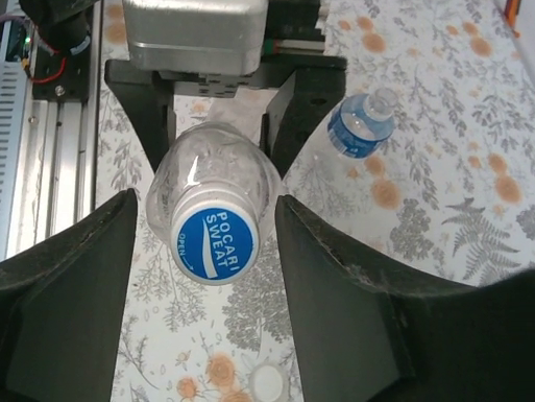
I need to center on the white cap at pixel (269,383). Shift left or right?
right
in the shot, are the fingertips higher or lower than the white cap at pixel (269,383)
higher
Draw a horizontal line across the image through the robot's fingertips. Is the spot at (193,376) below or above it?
below
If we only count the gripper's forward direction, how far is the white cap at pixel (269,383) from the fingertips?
0.4 inches
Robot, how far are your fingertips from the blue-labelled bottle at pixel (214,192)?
0.5 inches
